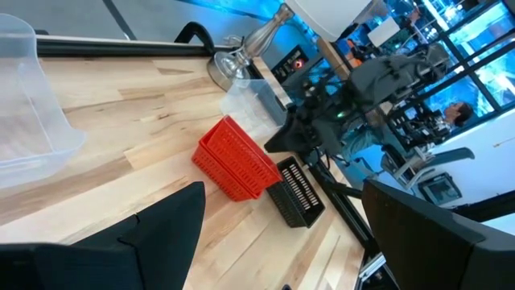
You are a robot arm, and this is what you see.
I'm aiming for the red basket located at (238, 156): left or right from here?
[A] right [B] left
B
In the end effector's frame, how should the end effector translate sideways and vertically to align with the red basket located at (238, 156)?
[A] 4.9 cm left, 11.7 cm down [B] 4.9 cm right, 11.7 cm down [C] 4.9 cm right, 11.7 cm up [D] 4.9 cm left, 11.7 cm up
A
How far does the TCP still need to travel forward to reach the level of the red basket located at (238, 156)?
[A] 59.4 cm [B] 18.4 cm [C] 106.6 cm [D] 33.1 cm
D
